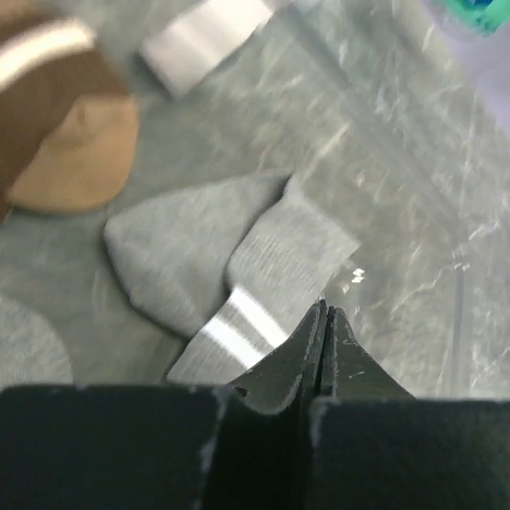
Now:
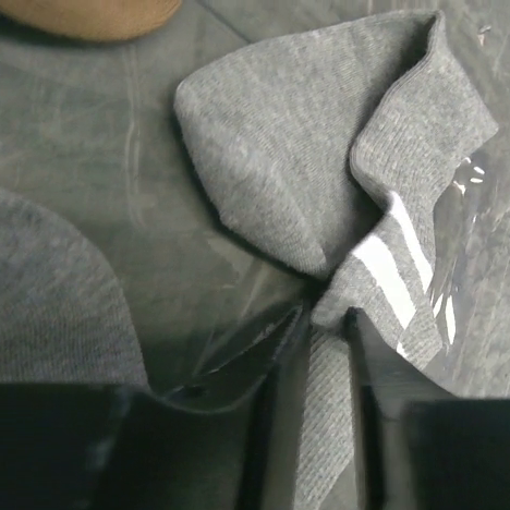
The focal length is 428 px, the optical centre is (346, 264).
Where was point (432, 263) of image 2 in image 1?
hidden
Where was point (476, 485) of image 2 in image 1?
on the gripper
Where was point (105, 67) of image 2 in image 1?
[73, 226]
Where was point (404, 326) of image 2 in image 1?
hidden
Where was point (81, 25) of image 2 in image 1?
[61, 208]
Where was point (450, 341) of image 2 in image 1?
hidden
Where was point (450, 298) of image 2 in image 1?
hidden
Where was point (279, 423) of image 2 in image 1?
on the gripper
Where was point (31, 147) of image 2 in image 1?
[25, 273]
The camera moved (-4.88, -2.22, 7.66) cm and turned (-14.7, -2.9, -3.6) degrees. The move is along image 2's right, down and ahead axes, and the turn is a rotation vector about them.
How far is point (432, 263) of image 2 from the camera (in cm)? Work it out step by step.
In image 1: hidden, so can't triangulate
Estimated depth ≈ 19.2 cm
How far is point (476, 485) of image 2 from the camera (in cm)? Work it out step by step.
In image 1: it moves with the camera, so can't triangulate
Estimated depth ≈ 3.0 cm
